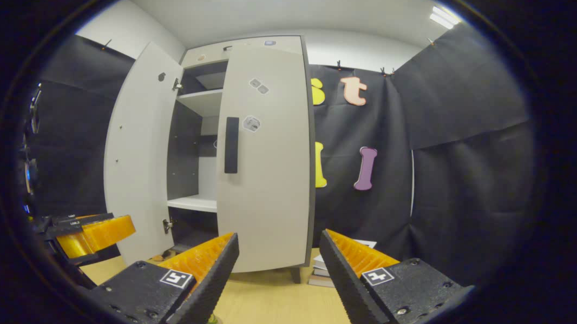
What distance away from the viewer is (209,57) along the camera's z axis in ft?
1.719

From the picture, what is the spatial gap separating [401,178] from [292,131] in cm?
88.5

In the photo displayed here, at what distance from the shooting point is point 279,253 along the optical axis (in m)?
0.470

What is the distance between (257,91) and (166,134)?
1.212ft

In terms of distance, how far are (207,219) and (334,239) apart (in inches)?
34.40

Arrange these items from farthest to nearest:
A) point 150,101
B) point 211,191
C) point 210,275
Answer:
point 211,191
point 150,101
point 210,275

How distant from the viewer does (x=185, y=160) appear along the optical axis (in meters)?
0.658

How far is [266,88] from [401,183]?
1020 mm

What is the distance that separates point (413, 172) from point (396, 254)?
66.6 cm

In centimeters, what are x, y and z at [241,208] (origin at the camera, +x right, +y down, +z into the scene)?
(-13.2, 15.1, 46.3)

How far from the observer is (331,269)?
0.338ft

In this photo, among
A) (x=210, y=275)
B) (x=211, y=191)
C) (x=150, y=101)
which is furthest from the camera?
(x=211, y=191)

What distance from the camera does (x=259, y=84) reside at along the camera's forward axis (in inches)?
19.98

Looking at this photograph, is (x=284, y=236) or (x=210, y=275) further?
(x=284, y=236)

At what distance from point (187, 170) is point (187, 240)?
358 millimetres

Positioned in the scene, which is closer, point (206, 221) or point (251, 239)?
point (251, 239)

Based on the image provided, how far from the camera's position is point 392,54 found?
1136mm

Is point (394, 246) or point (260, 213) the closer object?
point (260, 213)

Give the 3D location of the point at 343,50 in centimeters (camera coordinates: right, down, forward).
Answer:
(50.5, -110.3, 116.8)

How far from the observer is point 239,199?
467 millimetres

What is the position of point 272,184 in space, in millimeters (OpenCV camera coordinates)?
(-45, 74, 487)

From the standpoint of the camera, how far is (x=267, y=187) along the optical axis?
484 mm

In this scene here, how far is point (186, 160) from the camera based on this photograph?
0.667m
